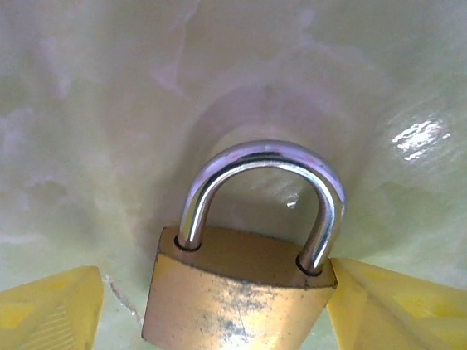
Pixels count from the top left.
Q: To get my fingers lined up with the brass padlock seen at (241,292), which way and how far do I move sideways in mm?
A: right by 7 mm
